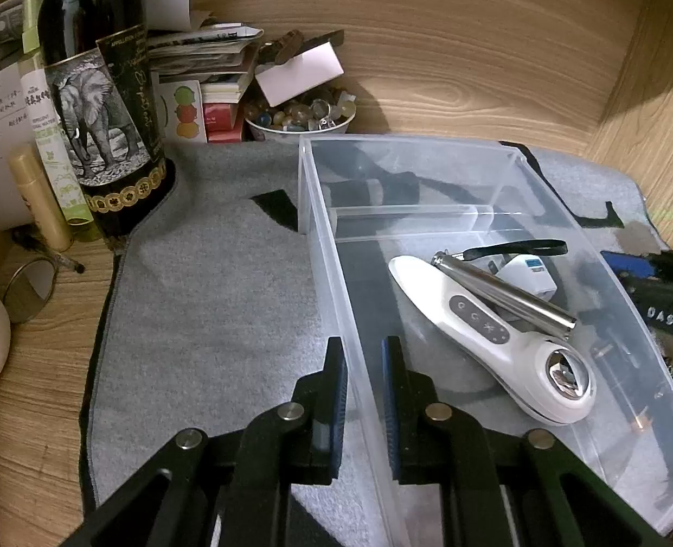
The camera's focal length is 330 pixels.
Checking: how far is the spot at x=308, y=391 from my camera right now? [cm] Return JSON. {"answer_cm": 9.0}
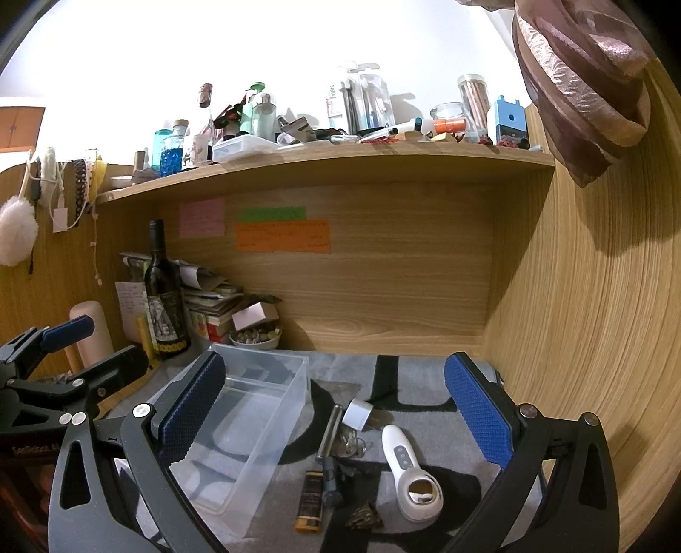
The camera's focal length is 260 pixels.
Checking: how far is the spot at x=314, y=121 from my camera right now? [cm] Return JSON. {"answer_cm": 46.7}
